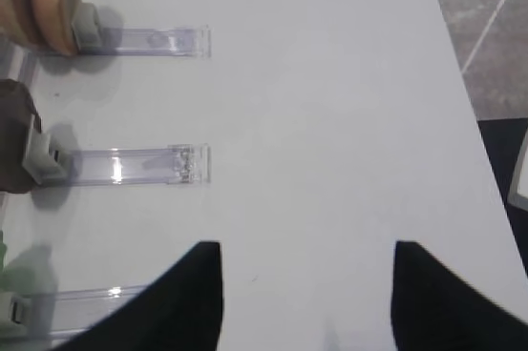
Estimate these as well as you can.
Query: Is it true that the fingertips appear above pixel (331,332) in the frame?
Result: yes
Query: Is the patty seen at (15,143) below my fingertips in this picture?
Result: no
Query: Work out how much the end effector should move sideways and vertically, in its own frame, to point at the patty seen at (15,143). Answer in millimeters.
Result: left by 217 / down by 40
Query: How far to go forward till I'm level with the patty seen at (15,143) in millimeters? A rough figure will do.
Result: 233
